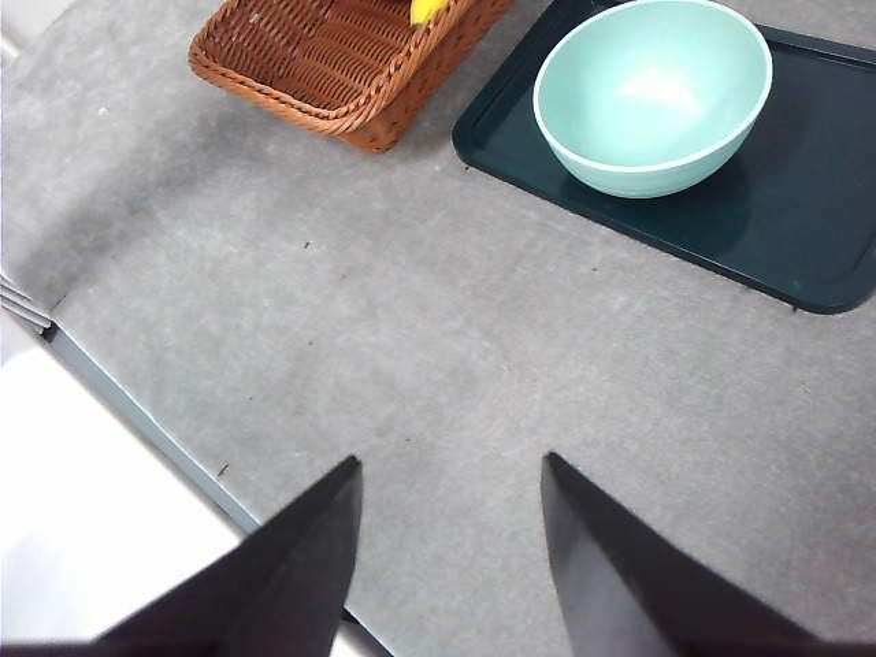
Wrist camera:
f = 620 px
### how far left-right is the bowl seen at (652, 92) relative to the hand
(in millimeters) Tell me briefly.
Just about 125 millimeters to the right.

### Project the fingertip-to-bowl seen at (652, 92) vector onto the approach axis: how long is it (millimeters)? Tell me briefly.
Around 305 millimeters forward.

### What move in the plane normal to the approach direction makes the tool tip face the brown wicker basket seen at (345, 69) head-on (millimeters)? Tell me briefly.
80 millimeters to the left and 85 millimeters up.

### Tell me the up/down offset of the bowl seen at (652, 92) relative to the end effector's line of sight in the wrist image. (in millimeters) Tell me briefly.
I'd say 69 millimeters up.

